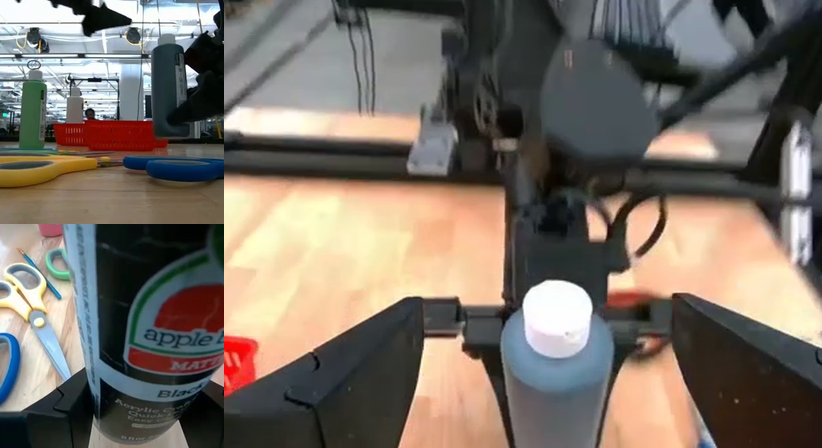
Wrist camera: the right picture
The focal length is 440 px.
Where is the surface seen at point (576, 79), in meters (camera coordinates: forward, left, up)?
(0.224, -0.027, 0.073)

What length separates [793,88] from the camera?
48.7 cm

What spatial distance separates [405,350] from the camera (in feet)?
0.29

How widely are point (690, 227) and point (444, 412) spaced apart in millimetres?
344

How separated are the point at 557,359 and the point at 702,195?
440mm

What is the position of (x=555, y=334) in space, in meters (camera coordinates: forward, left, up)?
(0.172, -0.013, -0.043)

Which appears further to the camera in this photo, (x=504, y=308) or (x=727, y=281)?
(x=727, y=281)

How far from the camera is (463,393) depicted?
331mm

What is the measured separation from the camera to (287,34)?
3278 millimetres

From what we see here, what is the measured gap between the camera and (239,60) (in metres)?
2.71

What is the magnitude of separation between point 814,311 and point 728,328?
42.8cm

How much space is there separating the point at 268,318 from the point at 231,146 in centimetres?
29.7

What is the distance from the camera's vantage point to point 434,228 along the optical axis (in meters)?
0.48

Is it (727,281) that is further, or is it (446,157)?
(446,157)

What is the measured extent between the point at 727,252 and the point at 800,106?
18.2cm

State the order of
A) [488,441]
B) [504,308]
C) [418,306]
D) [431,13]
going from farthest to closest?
[431,13], [488,441], [504,308], [418,306]

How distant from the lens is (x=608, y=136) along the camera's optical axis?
8.38 inches

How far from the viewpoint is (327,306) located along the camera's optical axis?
38.5 centimetres

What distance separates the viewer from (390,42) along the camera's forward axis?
129.26 inches

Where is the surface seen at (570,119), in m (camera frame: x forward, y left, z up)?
(0.215, -0.023, 0.051)

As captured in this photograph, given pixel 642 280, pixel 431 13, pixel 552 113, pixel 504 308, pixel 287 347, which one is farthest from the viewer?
pixel 431 13

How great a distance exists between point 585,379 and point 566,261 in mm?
69

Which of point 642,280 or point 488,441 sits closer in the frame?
point 488,441
